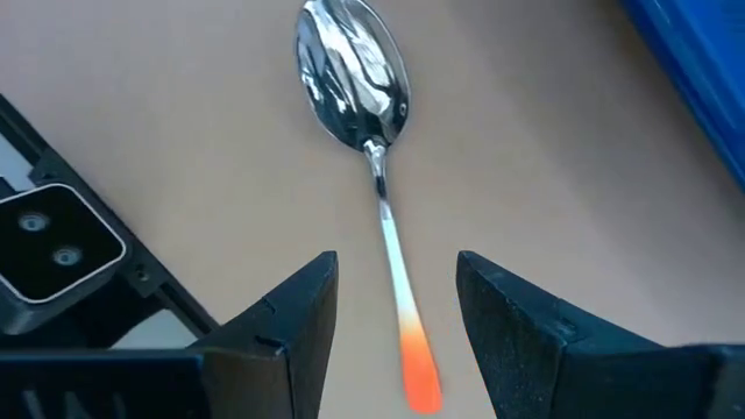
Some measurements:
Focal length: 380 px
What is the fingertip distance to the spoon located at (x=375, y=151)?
6.0 cm.

